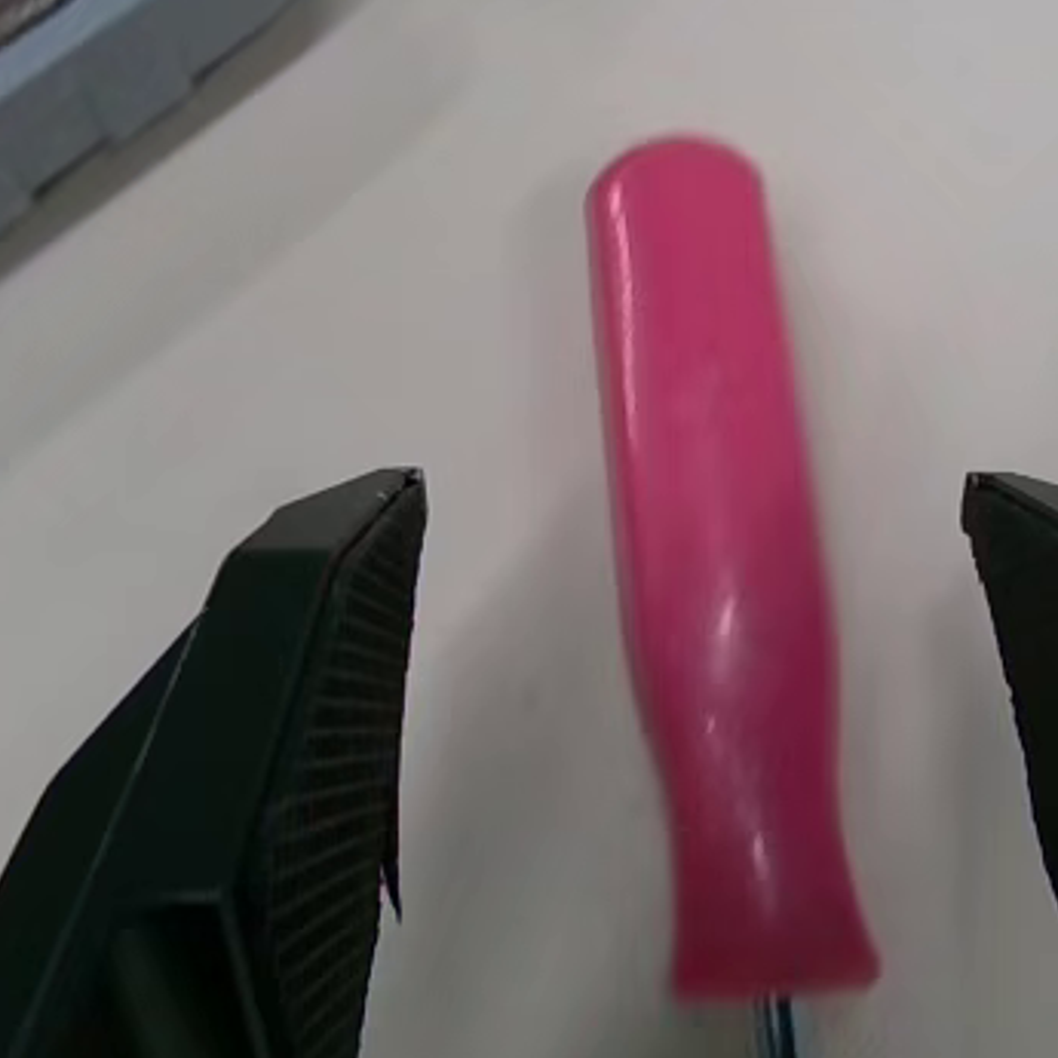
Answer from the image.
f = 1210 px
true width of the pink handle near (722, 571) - 2 cm
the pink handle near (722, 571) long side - 9 cm
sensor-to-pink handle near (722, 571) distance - 11 cm
